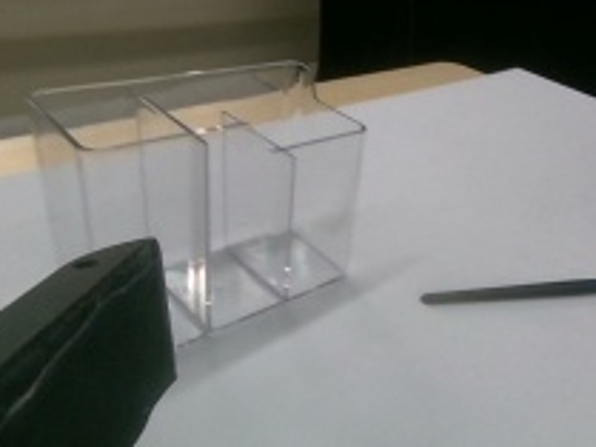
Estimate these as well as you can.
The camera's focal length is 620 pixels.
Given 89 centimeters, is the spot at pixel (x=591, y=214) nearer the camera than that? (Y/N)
Y

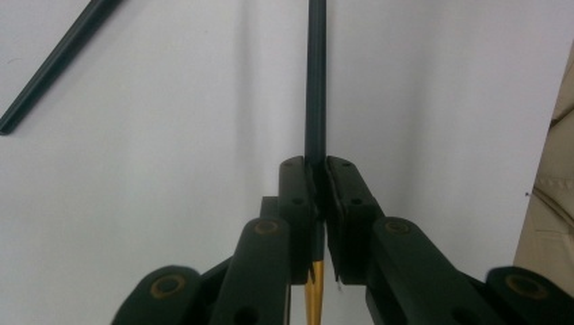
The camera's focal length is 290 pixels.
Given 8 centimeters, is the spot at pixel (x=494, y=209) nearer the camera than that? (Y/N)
N

